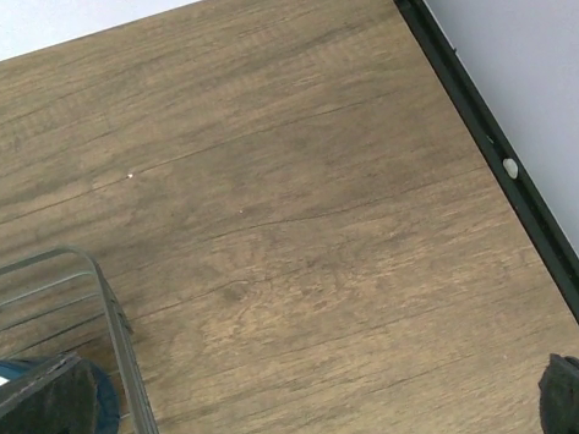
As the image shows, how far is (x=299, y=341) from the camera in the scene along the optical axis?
37.4 centimetres

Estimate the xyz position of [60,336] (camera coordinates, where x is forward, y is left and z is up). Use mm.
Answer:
(380, 179, -94)

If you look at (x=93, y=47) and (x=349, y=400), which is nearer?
(x=349, y=400)

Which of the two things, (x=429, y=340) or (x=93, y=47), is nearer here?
(x=429, y=340)

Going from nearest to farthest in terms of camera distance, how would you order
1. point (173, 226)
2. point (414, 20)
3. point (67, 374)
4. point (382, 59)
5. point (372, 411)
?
point (67, 374) → point (372, 411) → point (173, 226) → point (382, 59) → point (414, 20)

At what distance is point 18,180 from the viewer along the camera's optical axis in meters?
0.428

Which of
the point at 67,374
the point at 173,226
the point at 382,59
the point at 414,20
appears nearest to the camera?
the point at 67,374

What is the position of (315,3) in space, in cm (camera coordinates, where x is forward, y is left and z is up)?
(48.6, -2.7, 22.0)

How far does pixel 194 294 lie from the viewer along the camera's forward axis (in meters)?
0.389

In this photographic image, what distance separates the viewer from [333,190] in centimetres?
41.5

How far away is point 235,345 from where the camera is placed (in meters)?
0.375

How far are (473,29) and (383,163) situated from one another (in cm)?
17.9

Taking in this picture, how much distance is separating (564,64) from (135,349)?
40.3 cm

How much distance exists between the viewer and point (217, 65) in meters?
0.463

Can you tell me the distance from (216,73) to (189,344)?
9.89 inches

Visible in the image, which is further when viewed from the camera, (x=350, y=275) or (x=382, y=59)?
(x=382, y=59)

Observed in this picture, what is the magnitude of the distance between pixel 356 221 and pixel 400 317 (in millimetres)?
87

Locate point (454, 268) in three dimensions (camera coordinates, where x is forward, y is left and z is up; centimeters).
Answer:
(38.8, -13.6, -4.2)

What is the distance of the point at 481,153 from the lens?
1.472ft

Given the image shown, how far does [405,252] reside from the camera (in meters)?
0.394

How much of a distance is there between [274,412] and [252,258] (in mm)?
120

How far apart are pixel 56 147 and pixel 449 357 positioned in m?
0.384

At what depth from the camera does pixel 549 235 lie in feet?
1.404
